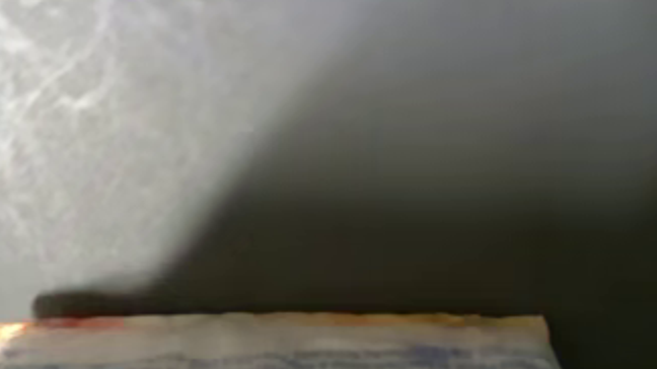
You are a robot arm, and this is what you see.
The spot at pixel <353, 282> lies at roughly 0.084 metres from the camera.
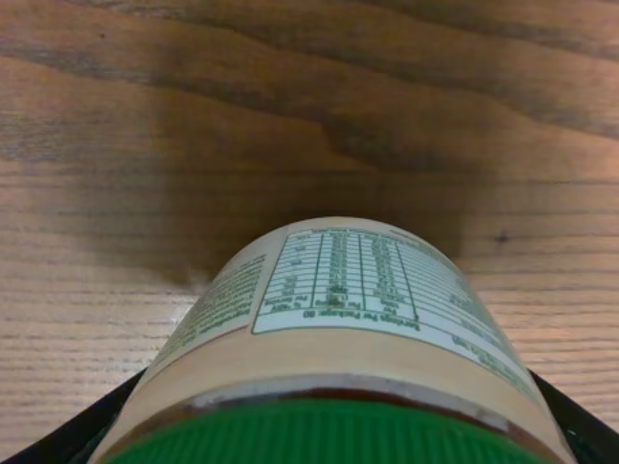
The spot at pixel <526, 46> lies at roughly 0.103 metres from the camera.
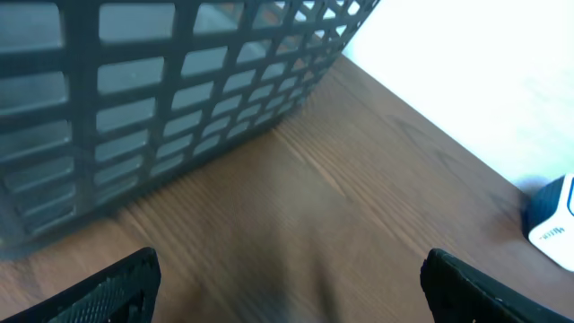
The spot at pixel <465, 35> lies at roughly 0.490 metres from the camera.
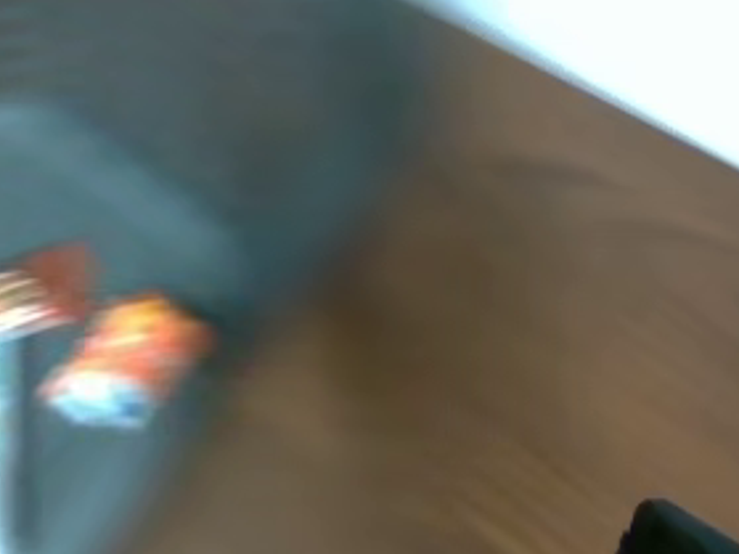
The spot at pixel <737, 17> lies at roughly 0.571 metres from the camera.
